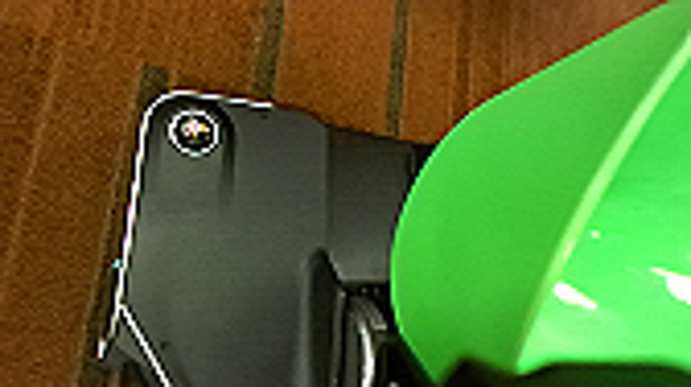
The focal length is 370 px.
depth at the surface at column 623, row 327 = 16.3 cm
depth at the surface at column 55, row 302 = 61.2 cm
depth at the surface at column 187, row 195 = 44.1 cm
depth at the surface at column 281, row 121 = 51.4 cm
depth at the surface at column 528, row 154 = 10.0 cm
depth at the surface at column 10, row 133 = 60.2 cm
